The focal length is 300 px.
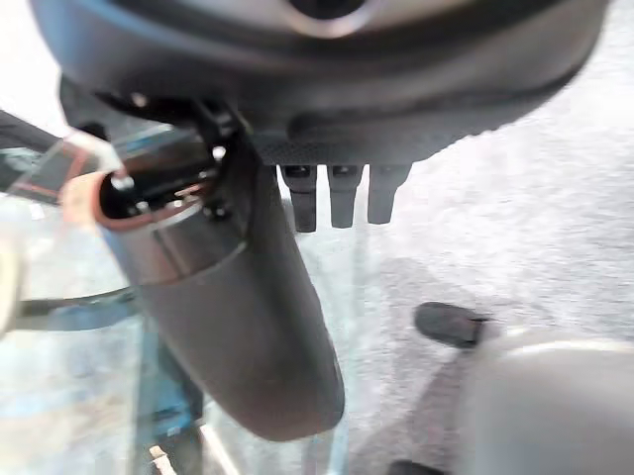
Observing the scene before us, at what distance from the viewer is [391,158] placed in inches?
2.82

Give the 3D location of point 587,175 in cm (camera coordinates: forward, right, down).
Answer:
(53.0, 48.0, -12.4)

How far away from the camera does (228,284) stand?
69 mm

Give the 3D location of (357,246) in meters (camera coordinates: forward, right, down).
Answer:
(0.665, 0.091, 0.001)

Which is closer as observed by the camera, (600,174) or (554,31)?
(554,31)

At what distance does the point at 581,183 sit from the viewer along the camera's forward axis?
0.532 metres

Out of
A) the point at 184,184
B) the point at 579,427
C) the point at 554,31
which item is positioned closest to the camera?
the point at 554,31

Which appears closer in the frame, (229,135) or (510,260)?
(229,135)

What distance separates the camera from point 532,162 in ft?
1.877

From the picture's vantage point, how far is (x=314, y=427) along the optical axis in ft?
0.356

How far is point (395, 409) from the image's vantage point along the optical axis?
22.51 inches

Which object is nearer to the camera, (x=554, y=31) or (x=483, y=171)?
(x=554, y=31)

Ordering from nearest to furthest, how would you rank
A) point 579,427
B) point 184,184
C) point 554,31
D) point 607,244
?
point 554,31 → point 184,184 → point 579,427 → point 607,244

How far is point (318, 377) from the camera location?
9.9 centimetres

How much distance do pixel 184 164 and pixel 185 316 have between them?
35 millimetres

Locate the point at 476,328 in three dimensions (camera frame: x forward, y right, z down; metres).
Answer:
(0.540, 0.288, 0.147)

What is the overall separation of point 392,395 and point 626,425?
1.518 ft

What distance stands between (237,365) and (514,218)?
24.46 inches

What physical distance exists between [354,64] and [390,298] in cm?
60.1

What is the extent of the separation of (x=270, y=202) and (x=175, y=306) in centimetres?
3.3

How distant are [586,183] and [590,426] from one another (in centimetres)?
52.8

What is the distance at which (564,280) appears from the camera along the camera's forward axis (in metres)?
0.515

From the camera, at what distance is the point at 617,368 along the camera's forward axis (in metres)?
0.181
